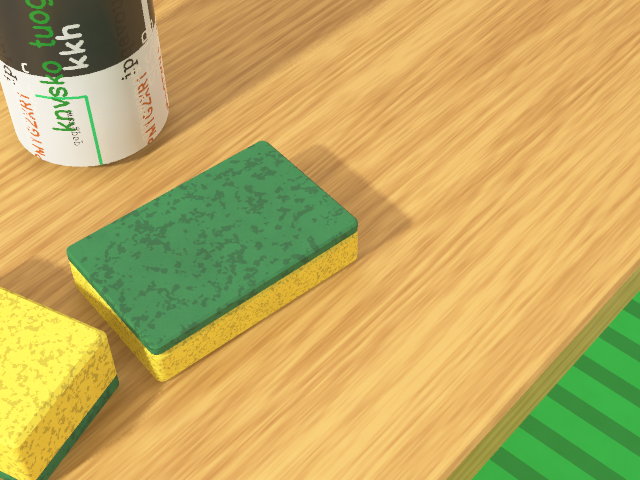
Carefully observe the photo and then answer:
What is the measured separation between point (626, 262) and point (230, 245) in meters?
0.17

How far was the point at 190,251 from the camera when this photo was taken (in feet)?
1.43

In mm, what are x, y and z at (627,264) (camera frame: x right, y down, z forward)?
(131, 10, 461)

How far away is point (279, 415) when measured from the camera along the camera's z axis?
413 millimetres

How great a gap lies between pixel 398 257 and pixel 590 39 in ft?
0.60

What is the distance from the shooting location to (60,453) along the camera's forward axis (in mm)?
398

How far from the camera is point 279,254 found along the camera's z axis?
0.43 m

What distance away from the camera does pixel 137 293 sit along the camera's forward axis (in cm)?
42.3

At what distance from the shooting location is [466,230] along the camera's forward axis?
18.72 inches

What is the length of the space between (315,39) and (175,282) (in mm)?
194

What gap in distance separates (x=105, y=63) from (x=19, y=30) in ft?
0.12

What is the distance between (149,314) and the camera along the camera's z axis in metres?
0.42

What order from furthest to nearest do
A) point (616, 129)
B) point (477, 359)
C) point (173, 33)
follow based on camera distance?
1. point (173, 33)
2. point (616, 129)
3. point (477, 359)

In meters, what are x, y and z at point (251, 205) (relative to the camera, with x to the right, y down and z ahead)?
(-0.029, -0.014, 0.454)

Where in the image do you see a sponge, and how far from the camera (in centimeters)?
(212, 257), 43.5 centimeters

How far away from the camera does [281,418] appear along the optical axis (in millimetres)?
412

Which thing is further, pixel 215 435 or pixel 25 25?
pixel 25 25
